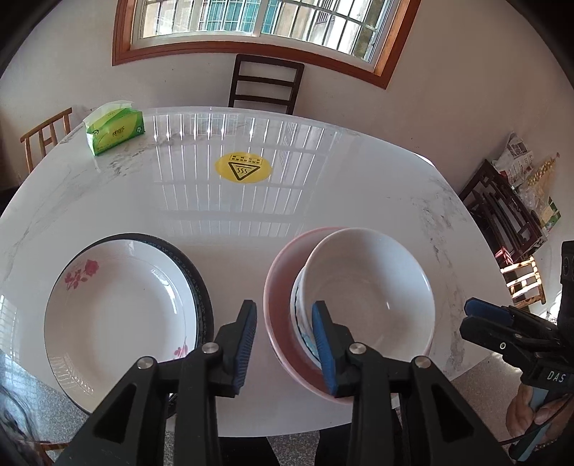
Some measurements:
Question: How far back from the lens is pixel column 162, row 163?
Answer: 33.0 cm

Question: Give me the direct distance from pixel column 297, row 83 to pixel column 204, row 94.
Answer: 48.6 cm

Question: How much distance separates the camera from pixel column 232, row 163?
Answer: 36.4 cm

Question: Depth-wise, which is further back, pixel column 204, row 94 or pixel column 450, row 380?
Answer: pixel column 204, row 94

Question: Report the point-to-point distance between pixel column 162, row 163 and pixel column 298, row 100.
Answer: 98.2 cm

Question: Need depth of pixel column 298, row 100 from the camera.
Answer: 100.2 cm

